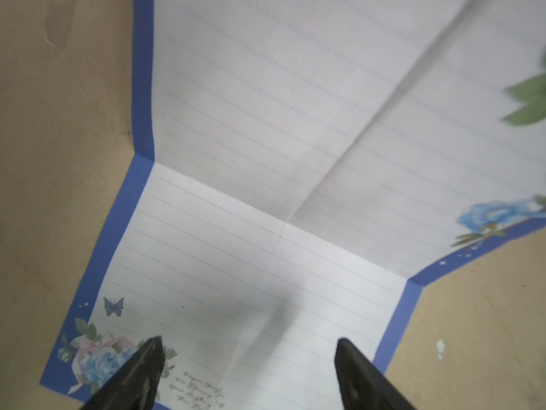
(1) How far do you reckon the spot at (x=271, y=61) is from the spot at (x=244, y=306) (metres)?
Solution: 0.110
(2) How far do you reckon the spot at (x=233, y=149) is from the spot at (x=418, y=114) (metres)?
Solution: 0.071
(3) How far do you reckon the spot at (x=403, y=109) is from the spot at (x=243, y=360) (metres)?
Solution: 0.133
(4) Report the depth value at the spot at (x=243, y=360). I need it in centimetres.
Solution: 12.7
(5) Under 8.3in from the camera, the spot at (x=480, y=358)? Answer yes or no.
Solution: yes
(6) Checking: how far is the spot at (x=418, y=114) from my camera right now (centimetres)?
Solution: 8.0
